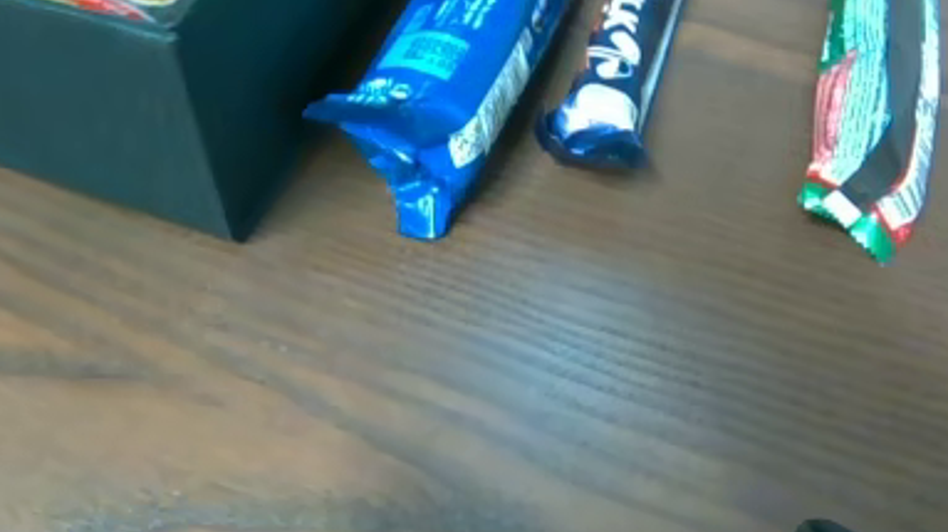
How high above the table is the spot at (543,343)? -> 0.0 in
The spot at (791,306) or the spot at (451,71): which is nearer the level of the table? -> the spot at (791,306)
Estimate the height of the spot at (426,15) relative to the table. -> 1.8 in
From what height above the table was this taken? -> 7.7 in
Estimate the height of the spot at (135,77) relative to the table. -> 2.7 in
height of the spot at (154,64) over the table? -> 2.9 in
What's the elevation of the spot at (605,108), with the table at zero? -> 1.0 in
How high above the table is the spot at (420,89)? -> 1.7 in
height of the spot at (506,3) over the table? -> 1.7 in
